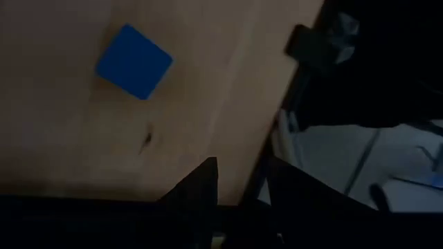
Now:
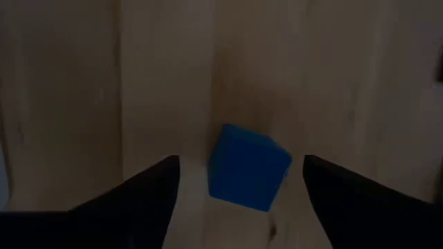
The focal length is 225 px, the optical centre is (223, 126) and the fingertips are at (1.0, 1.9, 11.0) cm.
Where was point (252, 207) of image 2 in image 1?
[133, 93]
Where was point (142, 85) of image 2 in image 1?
out of view
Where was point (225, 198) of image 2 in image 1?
[111, 77]
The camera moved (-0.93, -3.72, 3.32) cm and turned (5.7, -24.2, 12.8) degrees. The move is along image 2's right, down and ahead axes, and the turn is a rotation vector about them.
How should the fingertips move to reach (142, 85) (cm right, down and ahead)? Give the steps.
Match in image 1: out of view, so can't triangulate
Estimated depth ≈ 12.3 cm
Right of the camera = (x - centre x) · depth / focal length = (142 - 223) · 12.3 / 225 = -4.4 cm
Down from the camera = (y - centre y) · depth / focal length = (85 - 126) · 12.3 / 225 = -2.2 cm
From the fingertips = (right, down, depth) - fingertips = (-4.4, -2.2, 12.3) - (1.0, 1.9, 11.0) = (-5.4, -4.1, 1.3) cm
Would closing now pinch that exact spot? no
